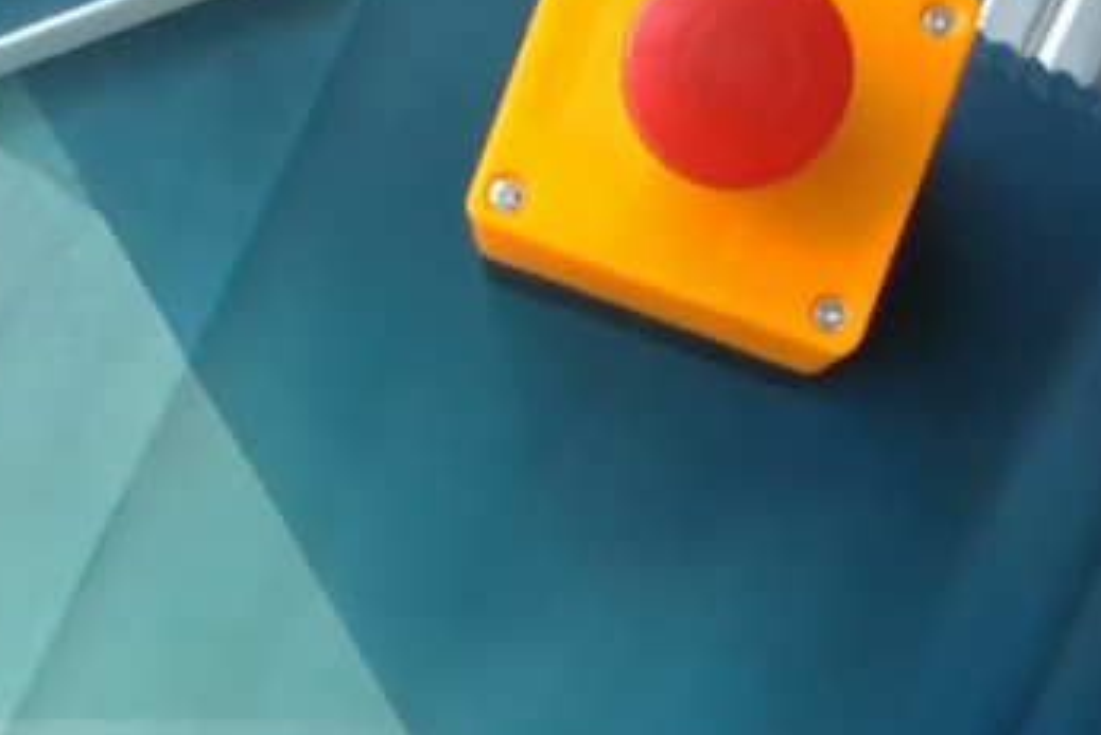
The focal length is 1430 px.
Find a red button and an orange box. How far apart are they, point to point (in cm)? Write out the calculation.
Red button: at (736, 77), depth ≈ 24.2 cm
Orange box: at (749, 268), depth ≈ 26.4 cm
Difference in the image plane ≈ 2.9 cm
Depth difference = 26.4 − 24.2 = 2.2 cm
Straight-line distance = √(difference in the image plane² + depth difference²) = √(2.9² + 2.2²) = 3.6 cm
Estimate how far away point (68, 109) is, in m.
0.33
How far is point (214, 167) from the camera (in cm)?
32.7
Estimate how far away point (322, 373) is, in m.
0.33
